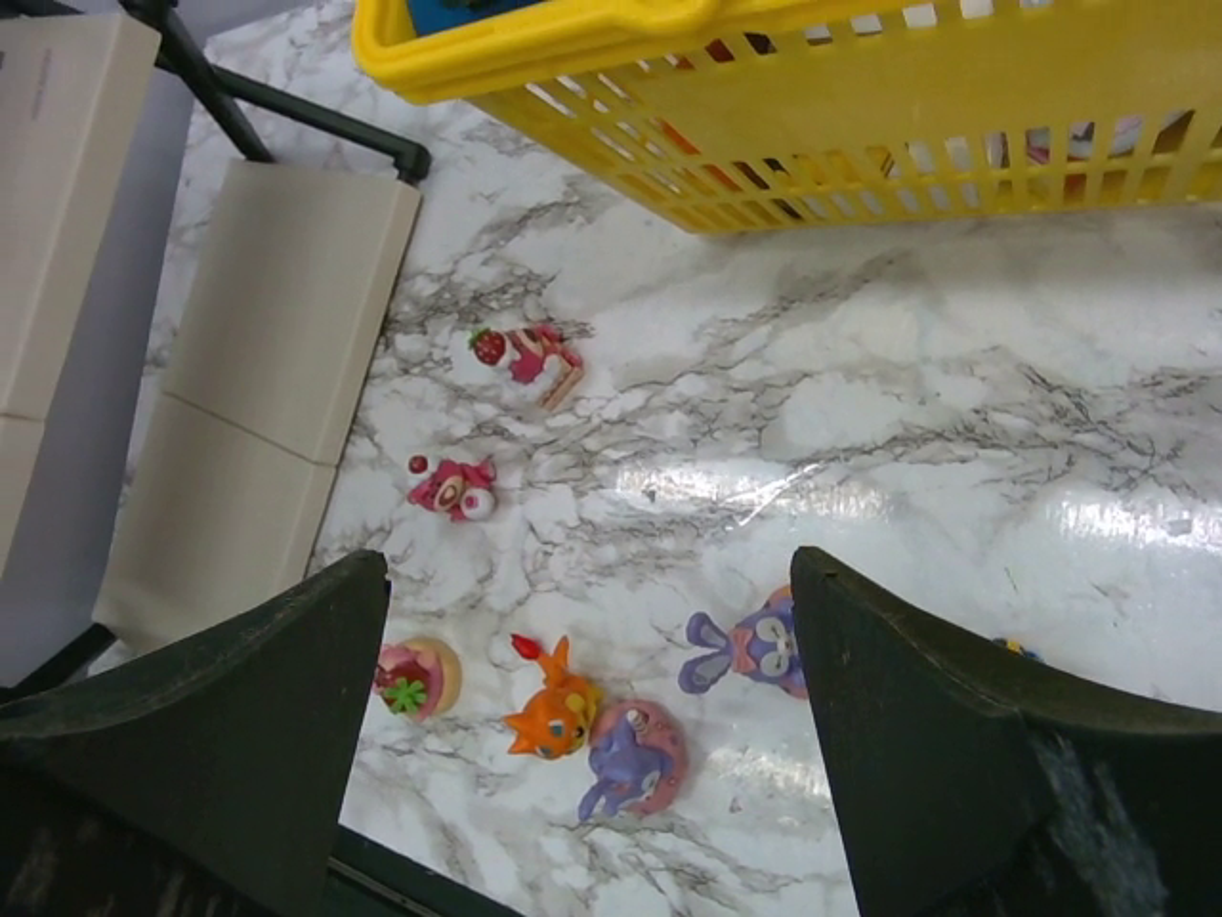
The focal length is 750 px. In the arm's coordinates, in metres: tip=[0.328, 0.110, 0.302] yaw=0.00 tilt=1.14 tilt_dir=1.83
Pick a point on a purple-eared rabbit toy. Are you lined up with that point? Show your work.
Purple-eared rabbit toy: pixel (757, 648)
Spot straight below the gripper: (873, 590)
Offset right in the image ~ -0.048 m
Offset up in the image ~ -0.028 m
Image right, in the arm's axes = (cos(yaw), sin(yaw)) = (cos(0.00), sin(0.00)) = (1.000, 0.000)
Image up, in the arm's axes = (-sin(yaw), cos(yaw)) = (0.000, 1.000)
Move = offset right * image right + offset up * image up = -0.048 * (1.000, 0.000) + (-0.028) * (0.000, 1.000) = (-0.048, -0.028) m
Target = tip + move = (0.328, 0.110) + (-0.048, -0.028) = (0.280, 0.082) m
Length of the move = sqrt((-0.048)**2 + (-0.028)**2) = 0.056 m
Lined up (within 0.02 m)? 0.056 >= 0.02, so no
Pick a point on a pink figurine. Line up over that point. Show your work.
Pink figurine: pixel (455, 488)
Spot straight below the gripper: (873, 590)
Offset right in the image ~ -0.251 m
Offset up in the image ~ 0.072 m
Image right, in the arm's axes = (cos(yaw), sin(yaw)) = (cos(0.00), sin(0.00)) = (1.000, 0.000)
Image up, in the arm's axes = (-sin(yaw), cos(yaw)) = (0.000, 1.000)
Move = offset right * image right + offset up * image up = -0.251 * (1.000, 0.000) + 0.072 * (0.000, 1.000) = (-0.251, 0.072) m
Target = tip + move = (0.328, 0.110) + (-0.251, 0.072) = (0.077, 0.182) m
Length of the move = sqrt((-0.251)**2 + 0.072**2) = 0.261 m
Already lined up (within 0.02 m)? 0.261 >= 0.02, so no
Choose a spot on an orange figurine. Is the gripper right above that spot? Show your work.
Orange figurine: pixel (554, 725)
Spot straight below the gripper: (873, 590)
Offset right in the image ~ -0.166 m
Offset up in the image ~ -0.071 m
Image right, in the arm's axes = (cos(yaw), sin(yaw)) = (cos(0.00), sin(0.00)) = (1.000, 0.000)
Image up, in the arm's axes = (-sin(yaw), cos(yaw)) = (0.000, 1.000)
Move = offset right * image right + offset up * image up = -0.166 * (1.000, 0.000) + (-0.071) * (0.000, 1.000) = (-0.166, -0.071) m
Target = tip + move = (0.328, 0.110) + (-0.166, -0.071) = (0.162, 0.039) m
Length of the move = sqrt((-0.166)**2 + (-0.071)**2) = 0.181 m
Lined up (within 0.02 m)? 0.181 >= 0.02, so no
